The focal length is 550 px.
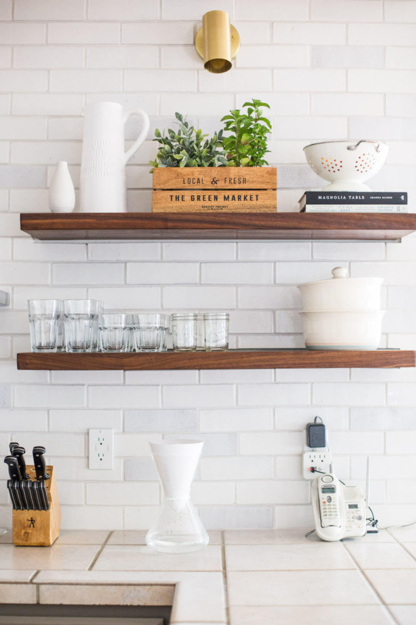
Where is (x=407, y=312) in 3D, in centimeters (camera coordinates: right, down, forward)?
(62, 0, 172)

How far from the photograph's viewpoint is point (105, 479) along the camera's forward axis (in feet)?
5.54

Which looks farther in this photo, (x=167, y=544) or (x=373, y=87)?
(x=373, y=87)

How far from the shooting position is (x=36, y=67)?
5.72 ft

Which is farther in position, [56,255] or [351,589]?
[56,255]

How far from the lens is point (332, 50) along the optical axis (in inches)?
69.0

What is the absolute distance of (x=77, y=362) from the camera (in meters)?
1.47

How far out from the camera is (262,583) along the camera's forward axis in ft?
4.24

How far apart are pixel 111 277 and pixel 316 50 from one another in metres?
0.97

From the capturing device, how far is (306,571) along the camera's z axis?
1356mm

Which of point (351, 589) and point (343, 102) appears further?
point (343, 102)

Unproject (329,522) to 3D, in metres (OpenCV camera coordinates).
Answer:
(0.34, 0.58, 1.54)

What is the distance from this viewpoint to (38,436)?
1700mm

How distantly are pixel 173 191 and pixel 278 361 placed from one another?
54 centimetres

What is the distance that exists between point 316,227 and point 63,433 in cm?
97

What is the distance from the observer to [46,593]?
51.0 inches

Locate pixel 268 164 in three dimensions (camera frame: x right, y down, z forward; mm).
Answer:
(186, -454, 1702)

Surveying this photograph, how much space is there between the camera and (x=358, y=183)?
5.15 ft

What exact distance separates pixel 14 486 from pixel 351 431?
0.99 meters

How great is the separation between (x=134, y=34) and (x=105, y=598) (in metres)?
1.61

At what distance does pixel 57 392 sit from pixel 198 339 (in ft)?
1.67
